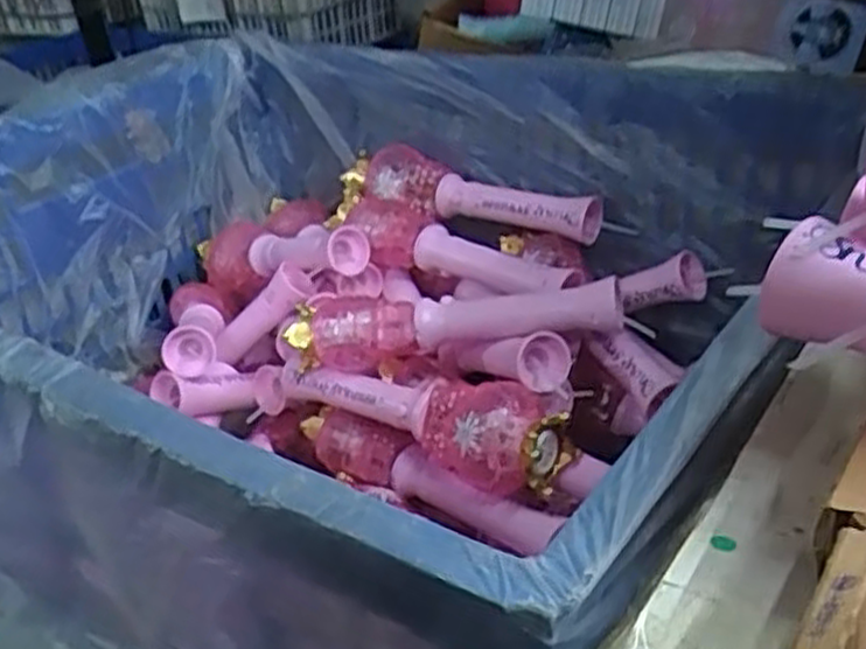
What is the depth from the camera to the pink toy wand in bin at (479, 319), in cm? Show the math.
Edge pixels: (285, 338), (624, 314)
Actual size parallel to the image plane ≈ 30.7 cm
Size in pixels = √((624 − 285)² + (338 − 314)²) = 340 px
Focal length ≈ 890 px
Distance from the camera = focal length × actual size ÷ size in pixels = 890 × 30.7 ÷ 340 = 80.4 cm
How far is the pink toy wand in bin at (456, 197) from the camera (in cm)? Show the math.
Edge pixels: (341, 176), (603, 212)
Actual size parallel to the image plane ≈ 28.5 cm
Size in pixels = √((603 − 341)² + (212 − 176)²) = 264 px
Distance from the camera = focal length × actual size ÷ size in pixels = 890 × 28.5 ÷ 264 = 96.1 cm
